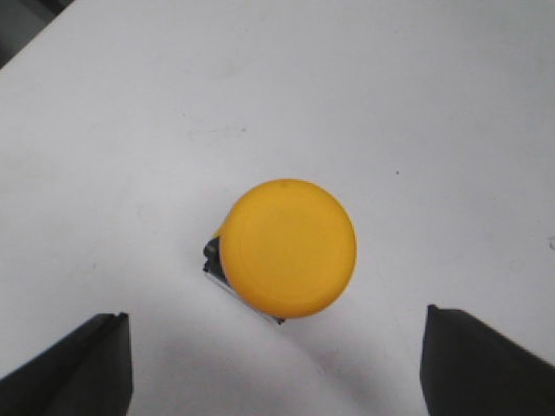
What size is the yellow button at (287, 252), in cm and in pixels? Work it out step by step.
Real span ≈ 3.8 cm
Edges: (287, 180), (287, 317)
Span in the image = 317 - 180 = 137 px
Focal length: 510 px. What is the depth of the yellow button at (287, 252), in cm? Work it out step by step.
Depth = focal length * real span / span in the image = 510 * 3.8 / 137 = 14.1 cm
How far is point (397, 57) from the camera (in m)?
0.241
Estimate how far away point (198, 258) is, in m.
0.210
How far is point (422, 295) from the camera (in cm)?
22.2
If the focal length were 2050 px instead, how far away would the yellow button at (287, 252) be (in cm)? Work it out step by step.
Depth = focal length * real span / span in the image = 2050 * 3.8 / 137 = 56.9 cm
